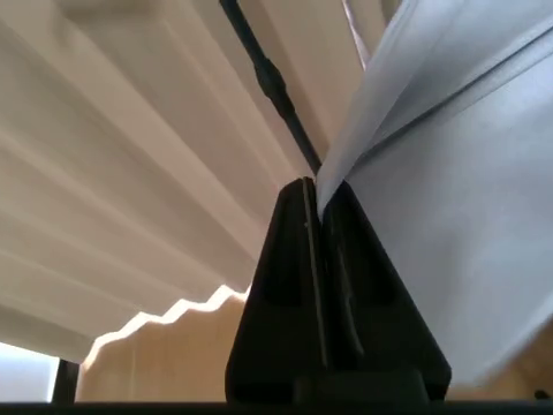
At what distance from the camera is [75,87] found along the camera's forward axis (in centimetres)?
74.1

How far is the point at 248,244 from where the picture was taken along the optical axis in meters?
1.239

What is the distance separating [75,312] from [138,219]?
1.997 ft

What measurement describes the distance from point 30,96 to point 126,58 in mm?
214

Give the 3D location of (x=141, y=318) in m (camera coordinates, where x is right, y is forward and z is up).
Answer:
(-0.543, 1.532, -0.445)

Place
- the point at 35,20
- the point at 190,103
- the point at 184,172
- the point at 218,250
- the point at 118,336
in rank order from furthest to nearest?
the point at 118,336
the point at 218,250
the point at 184,172
the point at 190,103
the point at 35,20

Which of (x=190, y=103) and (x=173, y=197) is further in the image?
(x=173, y=197)

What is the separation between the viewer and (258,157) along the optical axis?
0.968 m

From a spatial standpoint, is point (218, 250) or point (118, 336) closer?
point (218, 250)

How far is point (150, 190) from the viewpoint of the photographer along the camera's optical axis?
97.4 cm

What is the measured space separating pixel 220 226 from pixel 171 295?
44.1 centimetres

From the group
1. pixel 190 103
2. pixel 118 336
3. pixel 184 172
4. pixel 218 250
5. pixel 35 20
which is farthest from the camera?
pixel 118 336

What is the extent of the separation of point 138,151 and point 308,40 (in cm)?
45.1

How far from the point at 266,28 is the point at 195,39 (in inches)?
5.31

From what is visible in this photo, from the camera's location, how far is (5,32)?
2.109ft

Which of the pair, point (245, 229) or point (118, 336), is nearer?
point (245, 229)

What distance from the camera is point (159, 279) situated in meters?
1.322

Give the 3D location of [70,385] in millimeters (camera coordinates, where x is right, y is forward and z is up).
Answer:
(-847, 1575, -733)

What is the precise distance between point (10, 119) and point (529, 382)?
4.215ft

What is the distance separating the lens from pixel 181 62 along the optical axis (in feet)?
2.395

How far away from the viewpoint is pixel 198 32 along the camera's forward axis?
2.220 feet

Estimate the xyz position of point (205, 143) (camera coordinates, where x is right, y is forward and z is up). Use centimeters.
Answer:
(-15.9, 85.4, 14.3)

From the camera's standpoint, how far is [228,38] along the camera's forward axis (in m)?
0.674
